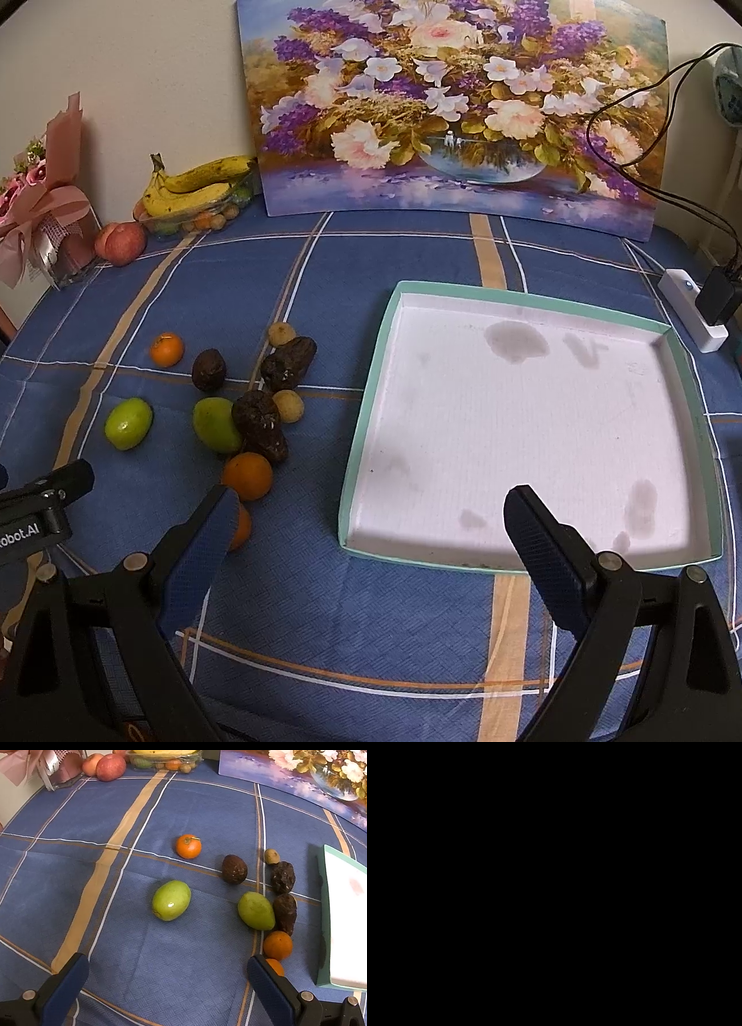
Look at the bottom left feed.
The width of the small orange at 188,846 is 1.4 inches.
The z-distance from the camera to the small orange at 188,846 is 9.7 inches.
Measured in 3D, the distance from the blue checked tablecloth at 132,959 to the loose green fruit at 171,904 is 3.1 inches.
